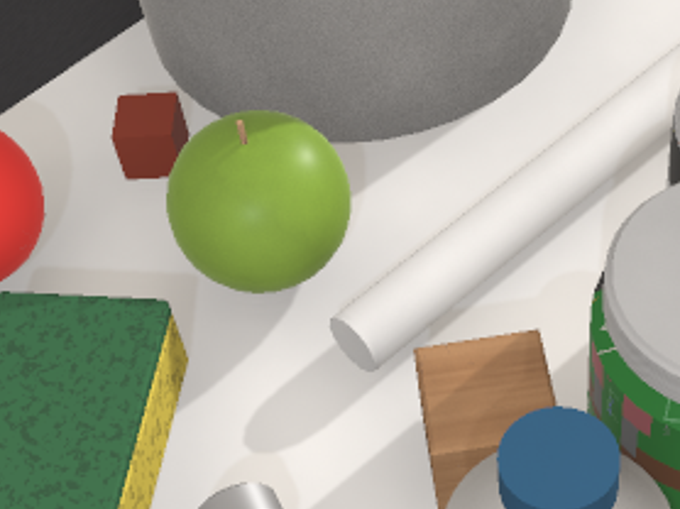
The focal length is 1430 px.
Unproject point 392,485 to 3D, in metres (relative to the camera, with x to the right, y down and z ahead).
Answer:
(0.018, 0.081, 0.497)

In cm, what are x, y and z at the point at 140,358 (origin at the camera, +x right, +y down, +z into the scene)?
(-6.9, 3.6, 50.1)

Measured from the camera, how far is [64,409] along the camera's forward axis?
491 millimetres

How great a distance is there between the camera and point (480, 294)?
54.7 cm

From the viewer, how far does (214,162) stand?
52.0 centimetres

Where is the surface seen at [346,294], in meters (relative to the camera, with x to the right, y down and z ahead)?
(0.002, 0.016, 0.554)

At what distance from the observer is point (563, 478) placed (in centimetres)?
34.1

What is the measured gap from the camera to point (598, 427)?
35.0 cm

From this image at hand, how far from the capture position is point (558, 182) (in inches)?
21.54

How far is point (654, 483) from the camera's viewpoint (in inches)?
14.99

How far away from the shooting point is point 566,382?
20.31 inches

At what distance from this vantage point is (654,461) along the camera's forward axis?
382 millimetres
